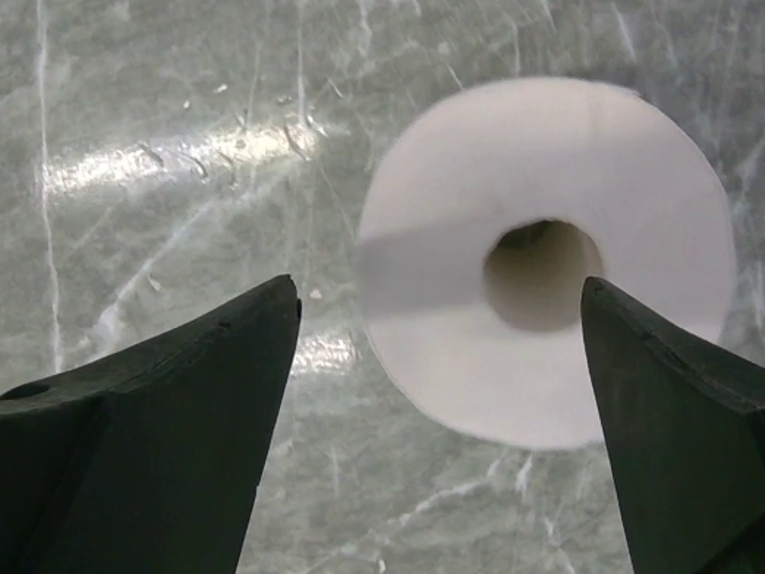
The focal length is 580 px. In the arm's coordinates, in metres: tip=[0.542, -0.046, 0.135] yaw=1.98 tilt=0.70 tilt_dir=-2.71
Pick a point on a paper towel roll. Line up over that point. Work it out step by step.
Paper towel roll: pixel (471, 303)
Spot straight below the gripper: (440, 277)
Error right in the picture ≈ 0.009 m
Error up in the picture ≈ -0.008 m
Picture right, in the arm's axes = (cos(yaw), sin(yaw)) = (cos(1.98), sin(1.98)) = (-0.398, 0.917)
Picture up, in the arm's axes = (-sin(yaw), cos(yaw)) = (-0.917, -0.398)
Move = error right × picture right + error up × picture up = 0.009 × (-0.398, 0.917) + (-0.008) × (-0.917, -0.398) = (0.004, 0.011) m
New position = tip + move = (0.542, -0.046) + (0.004, 0.011) = (0.546, -0.035) m
Distance to move = √(0.004² + 0.011²) = 0.012 m
Lined up before moving (within 0.02 m)? 0.012 < 0.02, so yes
